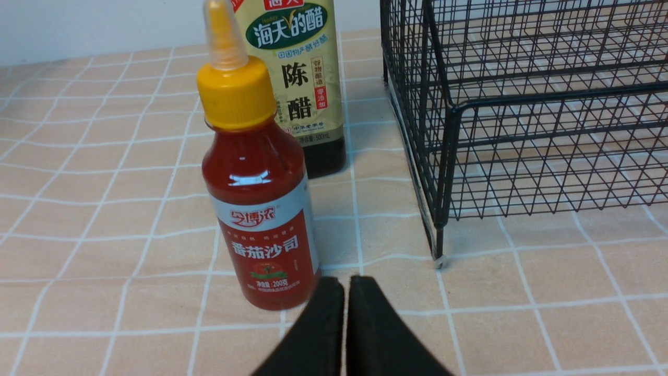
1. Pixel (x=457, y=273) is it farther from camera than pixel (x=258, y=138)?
yes
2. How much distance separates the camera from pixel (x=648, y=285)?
The camera is 0.270 m from pixel (x=648, y=285).
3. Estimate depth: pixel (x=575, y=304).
Approximately 0.266 m.
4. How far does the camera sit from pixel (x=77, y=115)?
The depth is 0.462 m.
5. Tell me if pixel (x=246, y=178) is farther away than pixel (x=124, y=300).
no
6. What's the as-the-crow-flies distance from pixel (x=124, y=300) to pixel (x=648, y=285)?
approx 0.309 m
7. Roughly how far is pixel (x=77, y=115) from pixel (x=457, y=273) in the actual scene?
I'd say 0.390 m.
